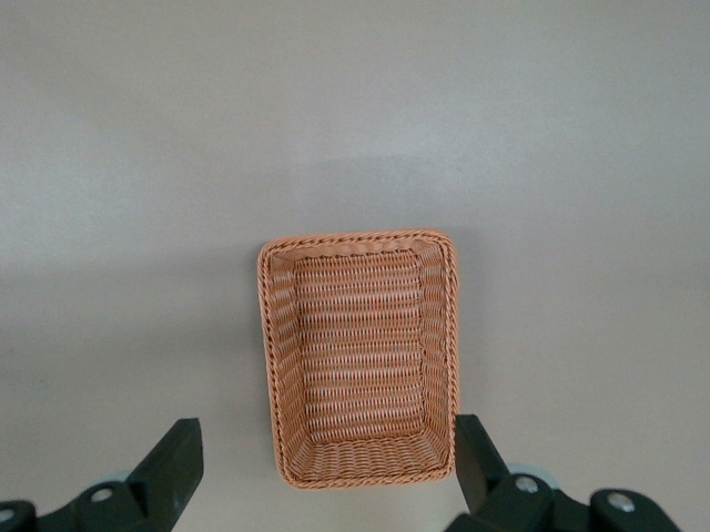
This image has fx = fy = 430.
depth of point x=660, y=370
I need it in meters. A rough figure will do. Format: JSON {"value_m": 0.61}
Point x=679, y=314 and point x=660, y=370: distance? I need it in meters. A rough figure will do. Format: JSON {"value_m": 0.09}
How far does point x=336, y=211 sit from point x=571, y=489? I need it in meters. A rough figure will do. Format: JSON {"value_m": 0.54}
distance camera point x=571, y=489
I need it in meters. A rough figure will do. Format: JSON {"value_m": 0.64}
